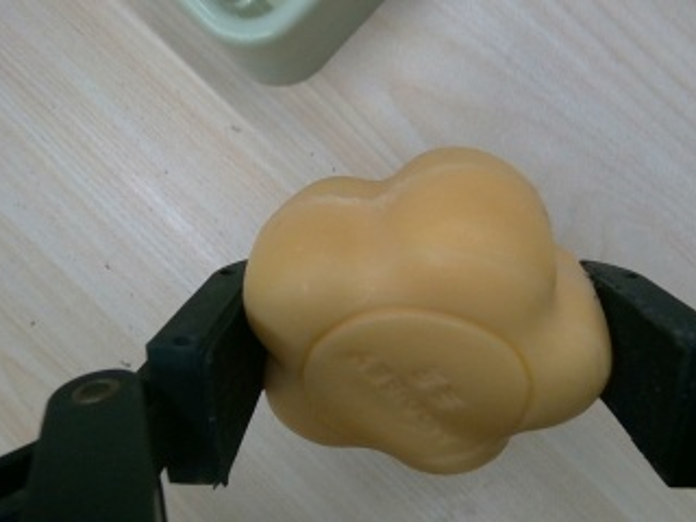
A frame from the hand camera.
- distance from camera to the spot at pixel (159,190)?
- Estimated at 179 millimetres.
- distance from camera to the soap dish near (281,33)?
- Estimated at 139 millimetres.
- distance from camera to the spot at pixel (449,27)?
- Estimated at 160 millimetres.
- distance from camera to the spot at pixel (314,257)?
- Estimated at 72 millimetres.
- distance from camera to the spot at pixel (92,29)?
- Estimated at 180 millimetres.
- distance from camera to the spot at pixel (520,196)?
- Estimated at 69 millimetres.
